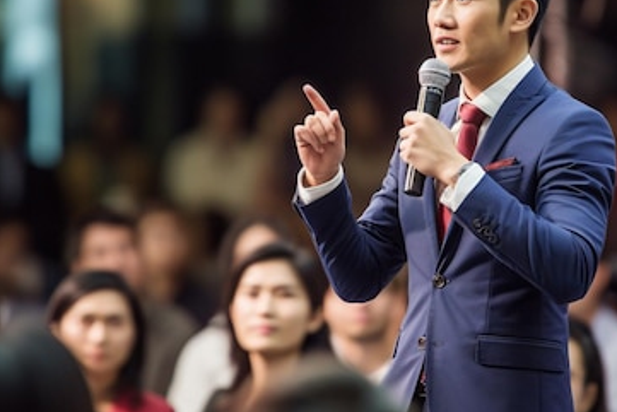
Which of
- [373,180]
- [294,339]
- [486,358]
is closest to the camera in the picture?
[486,358]

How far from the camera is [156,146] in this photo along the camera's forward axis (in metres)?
20.8

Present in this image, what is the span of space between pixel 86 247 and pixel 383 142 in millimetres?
5382

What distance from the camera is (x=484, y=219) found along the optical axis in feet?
19.8

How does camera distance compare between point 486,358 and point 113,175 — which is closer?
point 486,358

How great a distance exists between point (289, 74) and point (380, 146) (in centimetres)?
202

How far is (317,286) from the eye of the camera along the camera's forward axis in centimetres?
1024

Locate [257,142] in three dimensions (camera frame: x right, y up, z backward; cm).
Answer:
(-26, 32, -1878)

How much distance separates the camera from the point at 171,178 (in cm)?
1908

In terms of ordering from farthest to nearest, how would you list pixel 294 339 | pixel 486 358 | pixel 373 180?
pixel 373 180 → pixel 294 339 → pixel 486 358

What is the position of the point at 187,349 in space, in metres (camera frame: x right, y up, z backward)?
(-0.38, -0.45, -11.75)

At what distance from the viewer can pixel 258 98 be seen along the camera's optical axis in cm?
2009

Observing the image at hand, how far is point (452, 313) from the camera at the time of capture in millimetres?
6468

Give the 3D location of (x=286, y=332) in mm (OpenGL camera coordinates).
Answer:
(-59, -338, -9985)

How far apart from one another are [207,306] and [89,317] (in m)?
4.43

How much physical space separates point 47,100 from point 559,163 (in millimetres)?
15141

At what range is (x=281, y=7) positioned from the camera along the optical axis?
826 inches

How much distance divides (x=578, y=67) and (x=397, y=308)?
361cm

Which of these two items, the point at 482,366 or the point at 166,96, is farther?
the point at 166,96

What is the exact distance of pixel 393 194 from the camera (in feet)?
22.8

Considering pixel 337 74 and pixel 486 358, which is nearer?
pixel 486 358

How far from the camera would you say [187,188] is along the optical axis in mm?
18675

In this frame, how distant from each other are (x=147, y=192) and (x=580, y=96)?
13.2 feet
